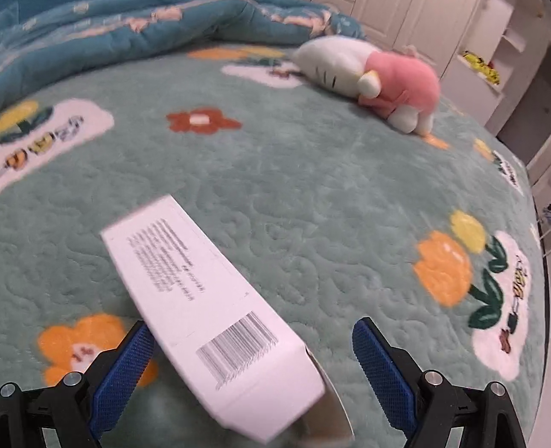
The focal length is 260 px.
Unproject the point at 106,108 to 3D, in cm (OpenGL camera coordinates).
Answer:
(-22.8, 17.1, -28.5)

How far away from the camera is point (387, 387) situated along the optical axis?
74 mm

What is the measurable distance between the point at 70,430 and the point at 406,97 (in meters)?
0.505

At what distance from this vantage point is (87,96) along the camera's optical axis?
0.985 ft

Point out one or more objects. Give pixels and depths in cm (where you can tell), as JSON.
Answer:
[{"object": "rumpled blue quilt", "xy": [116, 34]}, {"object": "green bedspread", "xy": [317, 201], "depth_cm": 23.9}]

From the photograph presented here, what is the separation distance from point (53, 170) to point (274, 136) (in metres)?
0.253

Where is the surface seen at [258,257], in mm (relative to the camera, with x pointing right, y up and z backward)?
(-13, -24, -190)

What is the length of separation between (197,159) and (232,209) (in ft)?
0.245

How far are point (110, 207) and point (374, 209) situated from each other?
0.244 meters

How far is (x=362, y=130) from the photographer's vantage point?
358 mm

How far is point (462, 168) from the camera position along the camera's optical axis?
1.257 feet

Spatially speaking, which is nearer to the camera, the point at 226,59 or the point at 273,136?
the point at 273,136

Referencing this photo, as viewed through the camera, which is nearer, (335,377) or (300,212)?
(335,377)

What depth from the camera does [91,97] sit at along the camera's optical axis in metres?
0.300

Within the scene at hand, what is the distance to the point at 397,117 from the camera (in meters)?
0.393

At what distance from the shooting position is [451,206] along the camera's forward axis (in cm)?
29.3

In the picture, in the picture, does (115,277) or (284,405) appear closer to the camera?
(284,405)

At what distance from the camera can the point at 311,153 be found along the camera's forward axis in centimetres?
29.1
